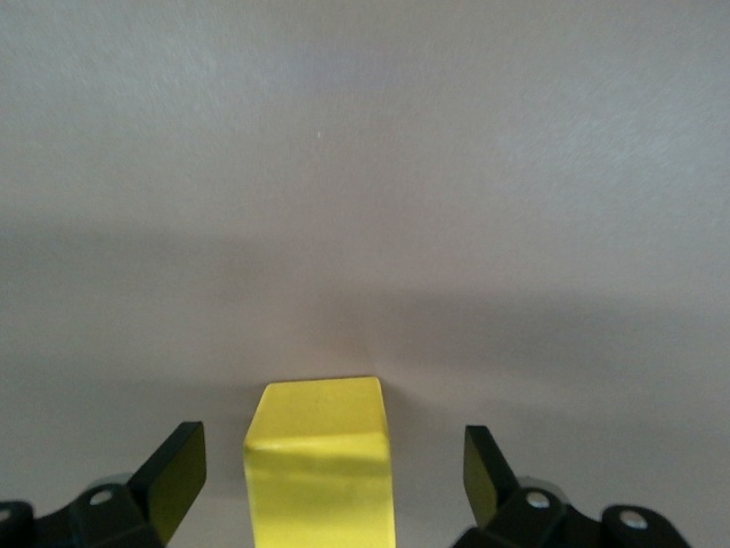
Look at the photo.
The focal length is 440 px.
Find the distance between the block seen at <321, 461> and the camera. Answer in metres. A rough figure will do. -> 0.15 m
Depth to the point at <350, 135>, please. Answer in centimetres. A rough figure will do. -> 17 cm
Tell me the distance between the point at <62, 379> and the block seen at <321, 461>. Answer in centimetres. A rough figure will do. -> 12 cm
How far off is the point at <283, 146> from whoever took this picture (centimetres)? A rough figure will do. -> 17 cm
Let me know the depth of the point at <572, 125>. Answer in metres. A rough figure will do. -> 0.18 m
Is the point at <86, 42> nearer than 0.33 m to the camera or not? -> yep
